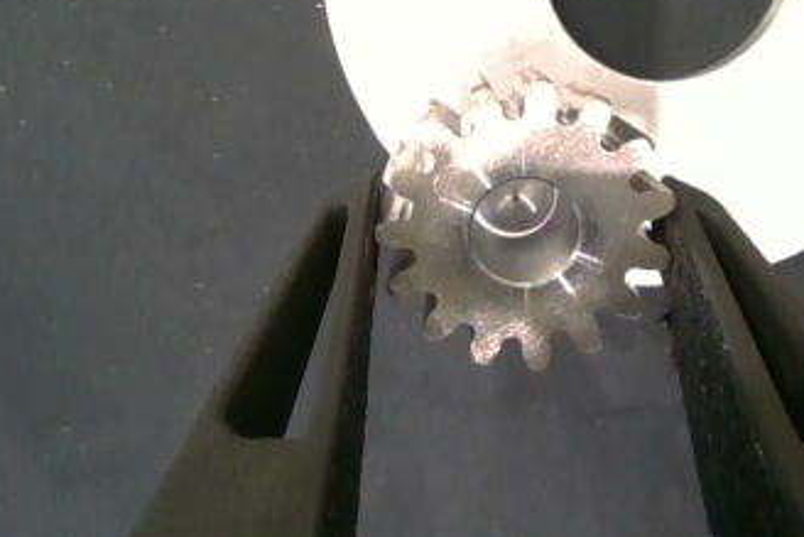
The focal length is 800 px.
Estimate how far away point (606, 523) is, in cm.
19.7
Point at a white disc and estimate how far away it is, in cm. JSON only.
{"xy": [788, 128], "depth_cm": 16.5}
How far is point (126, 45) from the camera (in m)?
0.17
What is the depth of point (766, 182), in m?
0.17
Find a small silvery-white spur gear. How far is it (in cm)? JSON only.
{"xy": [528, 202], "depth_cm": 11.0}
